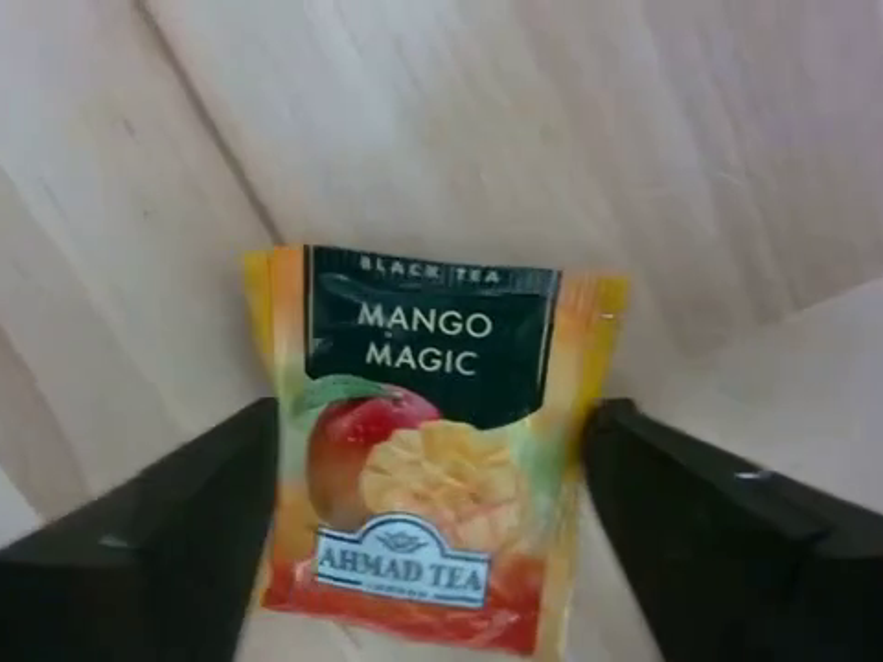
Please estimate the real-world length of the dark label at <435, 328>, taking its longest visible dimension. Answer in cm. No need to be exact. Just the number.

3

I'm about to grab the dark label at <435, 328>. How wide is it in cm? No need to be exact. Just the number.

2

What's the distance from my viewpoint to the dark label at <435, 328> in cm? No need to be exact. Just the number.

8

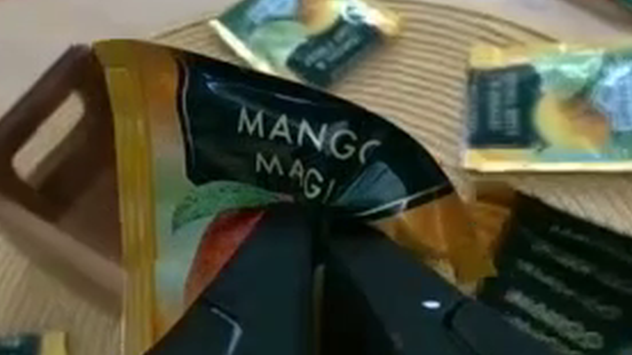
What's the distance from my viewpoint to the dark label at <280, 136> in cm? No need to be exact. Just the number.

10

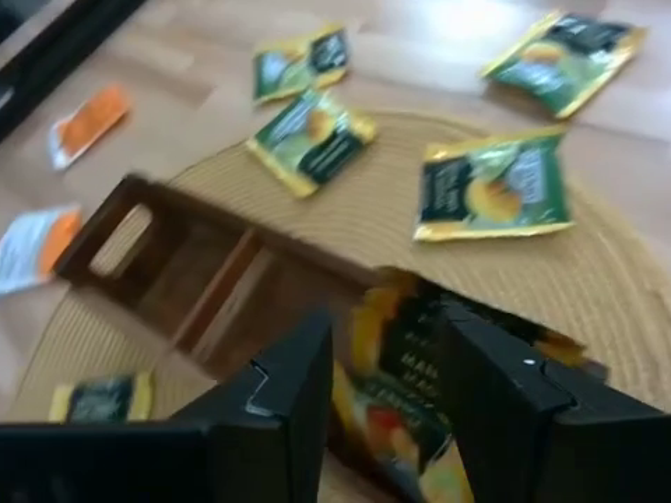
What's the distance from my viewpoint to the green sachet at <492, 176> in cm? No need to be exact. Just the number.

24

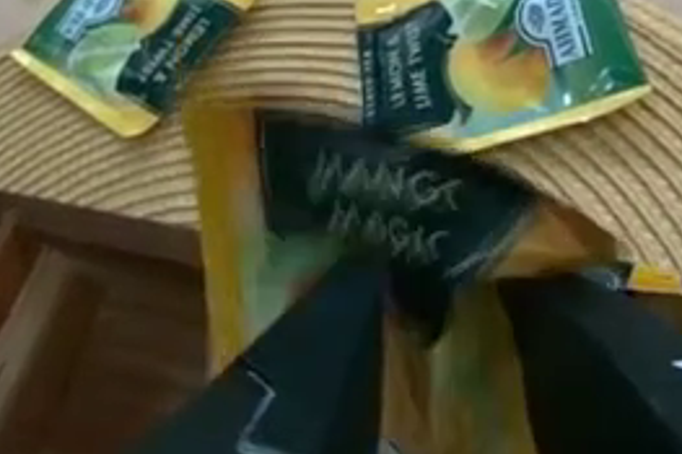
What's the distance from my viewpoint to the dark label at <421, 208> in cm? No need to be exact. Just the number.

10

